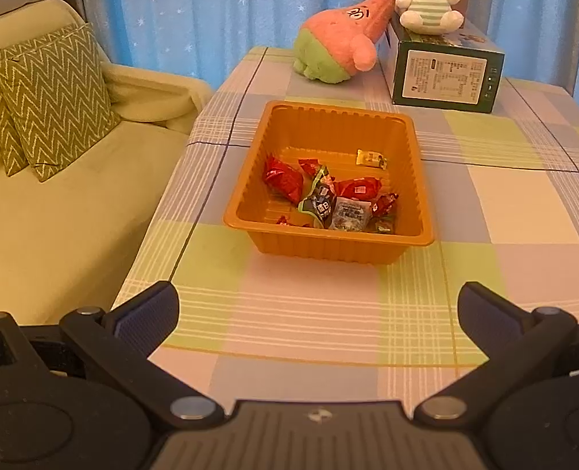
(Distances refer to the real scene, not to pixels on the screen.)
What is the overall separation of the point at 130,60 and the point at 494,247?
1419 mm

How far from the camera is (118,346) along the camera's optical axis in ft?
0.268

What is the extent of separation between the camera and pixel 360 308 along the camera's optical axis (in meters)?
0.434

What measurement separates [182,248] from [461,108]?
577mm

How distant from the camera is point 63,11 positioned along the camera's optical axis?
1.167 metres

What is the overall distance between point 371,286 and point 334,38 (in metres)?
0.515

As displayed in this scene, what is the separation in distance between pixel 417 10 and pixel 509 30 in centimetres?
45.9

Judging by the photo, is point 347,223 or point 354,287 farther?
point 347,223

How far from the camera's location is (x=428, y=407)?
0.062 metres

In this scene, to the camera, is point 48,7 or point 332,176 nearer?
point 332,176

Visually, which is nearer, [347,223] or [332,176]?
[347,223]

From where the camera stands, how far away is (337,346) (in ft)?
1.319

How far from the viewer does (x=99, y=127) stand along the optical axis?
1238mm

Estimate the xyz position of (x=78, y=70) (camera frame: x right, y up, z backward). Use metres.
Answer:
(-0.655, 0.479, -1.125)

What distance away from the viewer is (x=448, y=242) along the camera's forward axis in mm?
504

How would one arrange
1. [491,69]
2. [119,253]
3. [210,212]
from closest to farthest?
[210,212] → [491,69] → [119,253]

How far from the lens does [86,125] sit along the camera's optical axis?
119.0cm

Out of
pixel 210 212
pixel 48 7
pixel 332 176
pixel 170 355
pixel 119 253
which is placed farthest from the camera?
pixel 48 7

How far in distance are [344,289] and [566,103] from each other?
2.502ft

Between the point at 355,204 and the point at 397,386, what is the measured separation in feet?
0.760

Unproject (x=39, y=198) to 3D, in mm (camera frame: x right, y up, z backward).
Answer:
(-689, 80, -1034)

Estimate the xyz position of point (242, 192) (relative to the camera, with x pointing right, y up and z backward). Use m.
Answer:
(-0.051, 0.046, -0.462)

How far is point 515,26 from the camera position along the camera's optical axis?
0.910 m
